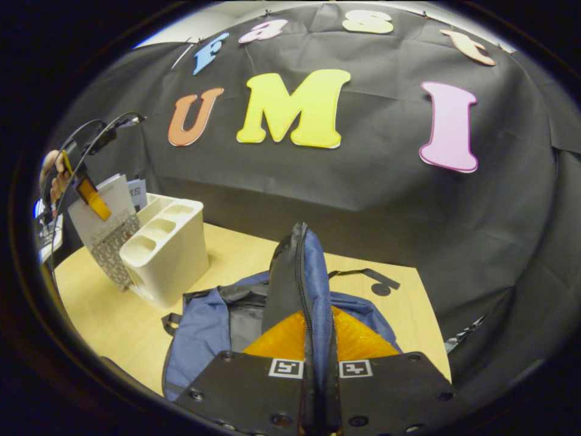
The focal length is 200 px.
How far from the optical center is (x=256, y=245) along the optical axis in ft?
2.102

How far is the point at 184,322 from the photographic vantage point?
0.287 metres

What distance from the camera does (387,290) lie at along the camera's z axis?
0.441m

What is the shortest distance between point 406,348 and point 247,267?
0.453 meters

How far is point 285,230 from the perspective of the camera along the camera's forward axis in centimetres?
63.4

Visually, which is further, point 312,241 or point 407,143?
point 407,143

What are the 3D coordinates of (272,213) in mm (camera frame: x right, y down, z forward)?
(-56, -18, 629)

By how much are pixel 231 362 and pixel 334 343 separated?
0.056 metres

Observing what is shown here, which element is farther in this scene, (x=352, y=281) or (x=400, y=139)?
(x=352, y=281)

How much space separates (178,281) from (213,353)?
0.653ft

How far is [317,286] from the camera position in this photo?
0.130m

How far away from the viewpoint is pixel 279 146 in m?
0.560

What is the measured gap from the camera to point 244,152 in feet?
2.015

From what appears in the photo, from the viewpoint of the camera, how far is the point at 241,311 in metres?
0.343

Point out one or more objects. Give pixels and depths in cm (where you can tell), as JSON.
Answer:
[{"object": "book", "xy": [107, 232]}, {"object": "blue-and-grey fabric schoolbag", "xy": [303, 284], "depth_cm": 13.4}, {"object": "white plastic compartmented bookshelf", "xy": [166, 254], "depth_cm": 31.9}, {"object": "black strap", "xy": [385, 280], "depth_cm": 47.7}, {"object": "light wooden table", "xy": [109, 321]}]

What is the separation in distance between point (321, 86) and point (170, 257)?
0.613 m

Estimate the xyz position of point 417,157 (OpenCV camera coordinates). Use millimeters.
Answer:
(302, -180, 395)

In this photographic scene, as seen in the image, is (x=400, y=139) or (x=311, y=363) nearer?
(x=311, y=363)
